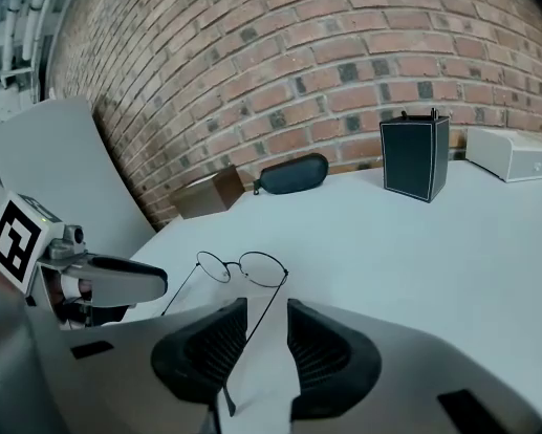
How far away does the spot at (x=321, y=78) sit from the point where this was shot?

0.286 m

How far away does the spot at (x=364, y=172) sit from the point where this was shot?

0.344 m

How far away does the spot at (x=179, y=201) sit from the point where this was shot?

0.451 m

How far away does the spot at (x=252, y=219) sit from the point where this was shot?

0.328 m

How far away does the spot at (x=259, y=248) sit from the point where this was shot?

0.240 m

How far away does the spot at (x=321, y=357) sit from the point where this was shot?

0.066 m

